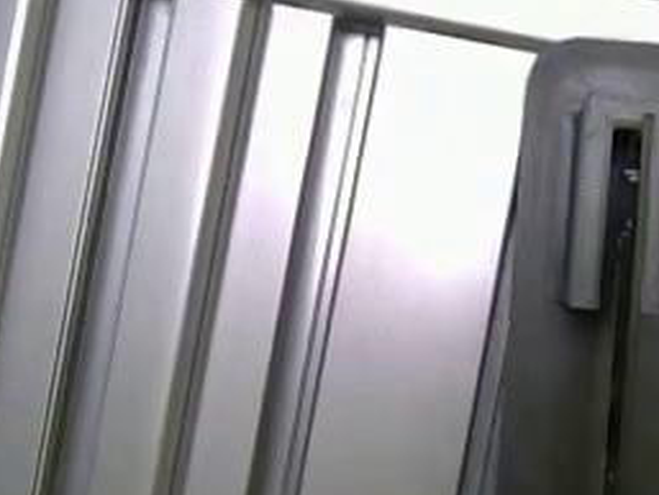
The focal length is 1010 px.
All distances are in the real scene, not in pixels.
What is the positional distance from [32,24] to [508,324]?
10.7 centimetres

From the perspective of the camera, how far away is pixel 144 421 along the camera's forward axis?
0.201m

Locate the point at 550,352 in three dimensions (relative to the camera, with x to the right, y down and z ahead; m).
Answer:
(0.040, 0.019, 0.182)

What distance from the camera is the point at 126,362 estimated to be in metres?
0.202

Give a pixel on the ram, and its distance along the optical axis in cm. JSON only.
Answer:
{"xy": [611, 385], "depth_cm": 17.6}

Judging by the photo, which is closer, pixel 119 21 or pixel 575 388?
pixel 575 388

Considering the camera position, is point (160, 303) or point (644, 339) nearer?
point (644, 339)

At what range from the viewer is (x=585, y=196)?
169 mm

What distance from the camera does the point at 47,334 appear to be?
0.672 ft

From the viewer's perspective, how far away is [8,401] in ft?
0.674

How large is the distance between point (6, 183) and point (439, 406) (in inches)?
3.67

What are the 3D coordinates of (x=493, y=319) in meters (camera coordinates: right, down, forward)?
(0.032, 0.014, 0.192)

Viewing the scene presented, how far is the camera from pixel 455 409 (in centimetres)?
19.3

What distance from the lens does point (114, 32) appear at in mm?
204

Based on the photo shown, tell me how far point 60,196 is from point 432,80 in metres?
0.074

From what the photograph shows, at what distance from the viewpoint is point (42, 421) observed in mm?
204

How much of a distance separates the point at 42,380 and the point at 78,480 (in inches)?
0.81
